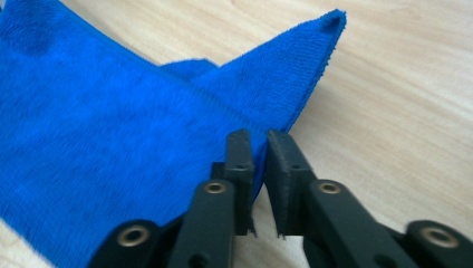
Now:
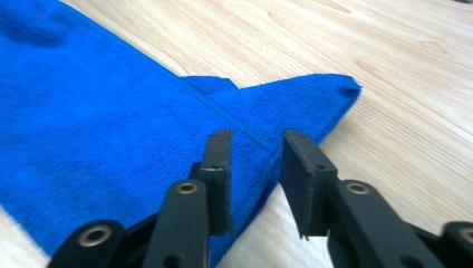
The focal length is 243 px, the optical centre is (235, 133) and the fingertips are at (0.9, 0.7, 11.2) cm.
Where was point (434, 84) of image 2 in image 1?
[407, 53]
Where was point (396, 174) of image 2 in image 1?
[370, 153]
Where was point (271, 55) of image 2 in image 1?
[237, 44]
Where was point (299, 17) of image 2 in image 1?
[263, 1]
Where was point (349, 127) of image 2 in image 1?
[320, 109]
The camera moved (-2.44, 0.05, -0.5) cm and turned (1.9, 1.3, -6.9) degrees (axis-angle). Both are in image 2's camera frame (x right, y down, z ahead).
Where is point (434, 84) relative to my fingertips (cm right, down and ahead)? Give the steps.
In image 1: (407, 53)
Lens distortion: small
Without the rotation = (407, 53) rotated by (-1.9, -1.3, 6.9) degrees = (405, 83)
Shift in x = 405 - 434 = -29 px
Pixels from centre = 405 - 235 = 170 px
Depth = (focal length * move right - pixels from centre * move ahead) / shift = (243 * (-2.44) - 170 * (-0.5)) / (-29) = (-592.92 - (-85)) / (-29) = -507.92 / (-29) = 17.5 cm
Right of the camera = (x - centre x) * depth / focal length = (434 - 235) * 17.5 / 243 = 14.3 cm
Down from the camera = (y - centre y) * depth / focal length = (84 - 133) * 17.5 / 243 = -3.5 cm
Offset = (right, down, depth) - fingertips = (14.3, -3.5, 17.5) - (0.9, 0.7, 11.2) = (13.4, -4.2, 6.3) cm
Between the fingers? no
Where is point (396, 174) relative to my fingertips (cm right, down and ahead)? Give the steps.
In image 1: (370, 153)
Lens distortion: small
Without the rotation = (370, 153) rotated by (-1.9, -1.3, 6.9) degrees = (360, 176)
Shift in x = 360 - 396 = -36 px
Pixels from centre = 360 - 235 = 125 px
Depth = (focal length * move right - pixels from centre * move ahead) / shift = (243 * (-2.44) - 125 * (-0.5)) / (-36) = (-592.92 - (-62.5)) / (-36) = -530.42 / (-36) = 14.7 cm
Right of the camera = (x - centre x) * depth / focal length = (396 - 235) * 14.7 / 243 = 9.7 cm
Down from the camera = (y - centre y) * depth / focal length = (174 - 133) * 14.7 / 243 = 2.5 cm
Offset = (right, down, depth) - fingertips = (9.7, 2.5, 14.7) - (0.9, 0.7, 11.2) = (8.8, 1.8, 3.5) cm
Between the fingers? no
